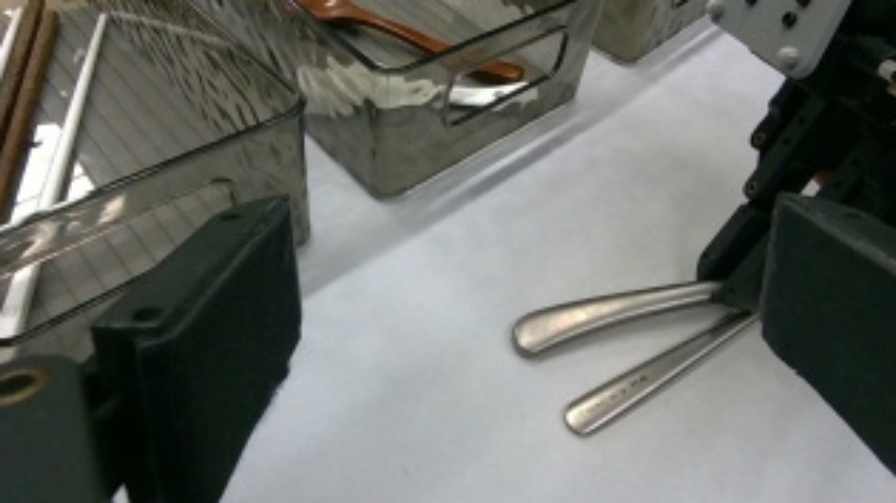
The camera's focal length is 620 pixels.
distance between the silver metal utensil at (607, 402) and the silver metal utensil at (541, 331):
3.7 centimeters
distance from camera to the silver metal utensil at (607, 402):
23.8 centimeters
